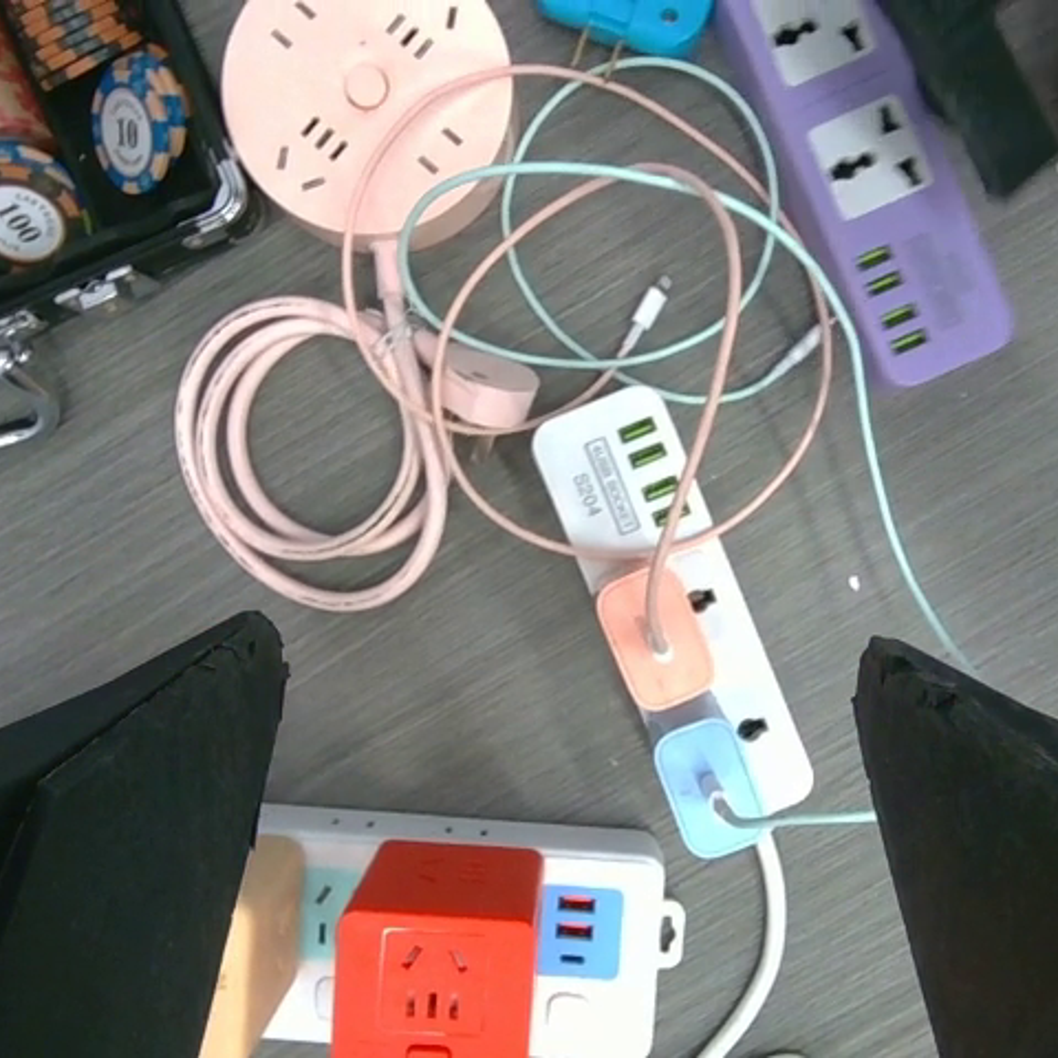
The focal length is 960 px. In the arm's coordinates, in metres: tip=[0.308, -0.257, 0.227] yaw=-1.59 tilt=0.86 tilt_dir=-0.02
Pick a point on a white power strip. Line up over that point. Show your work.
White power strip: at (594, 1001)
Where the gripper would land: (578, 576)
Gap right in the image ≈ 0.006 m
Gap up in the image ≈ -0.154 m
Image right, in the arm's axes = (cos(yaw), sin(yaw)) = (cos(-1.59), sin(-1.59)) = (-0.019, -1.000)
Image up, in the arm's axes = (-sin(yaw), cos(yaw)) = (1.000, -0.019)
Move = gap right · image right + gap up · image up = 0.006 · (-0.019, -1.000) + (-0.154) · (1.000, -0.019) = (-0.154, -0.003) m
Target = tip + move = (0.308, -0.257) + (-0.154, -0.003) = (0.154, -0.260) m
Length of the move = √((-0.154)² + (-0.003)²) = 0.154 m
Lined up to begin with (within 0.02 m)? 0.154 ≥ 0.02, so no
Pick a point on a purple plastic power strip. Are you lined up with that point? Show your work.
Purple plastic power strip: at (884, 221)
Where the gripper would land: (578, 576)
Gap right in the image ≈ 0.105 m
Gap up in the image ≈ 0.122 m
Image right, in the arm's axes = (cos(yaw), sin(yaw)) = (cos(-1.59), sin(-1.59)) = (-0.019, -1.000)
Image up, in the arm's axes = (-sin(yaw), cos(yaw)) = (1.000, -0.019)
Move = gap right · image right + gap up · image up = 0.105 · (-0.019, -1.000) + 0.122 · (1.000, -0.019) = (0.120, -0.107) m
Target = tip + move = (0.308, -0.257) + (0.120, -0.107) = (0.428, -0.364) m
Length of the move = √(0.120² + (-0.107)²) = 0.161 m
Lined up (within 0.02 m)? 0.161 ≥ 0.02, so no
